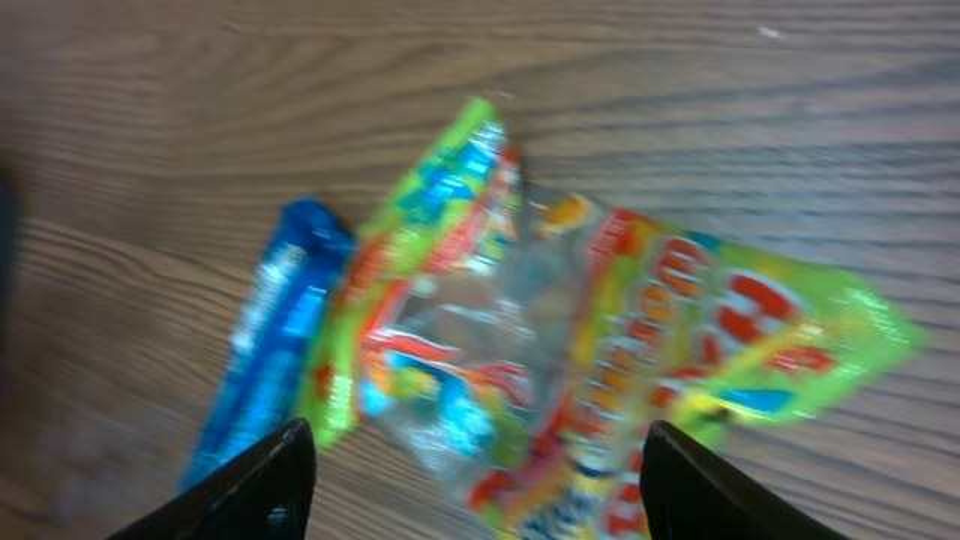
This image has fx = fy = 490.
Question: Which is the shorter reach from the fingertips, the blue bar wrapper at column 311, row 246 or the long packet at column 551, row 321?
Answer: the long packet

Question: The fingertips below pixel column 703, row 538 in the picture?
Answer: no

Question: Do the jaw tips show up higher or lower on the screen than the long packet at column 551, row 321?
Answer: lower

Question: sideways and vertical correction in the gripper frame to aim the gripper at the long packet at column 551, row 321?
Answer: right 28 mm; down 25 mm

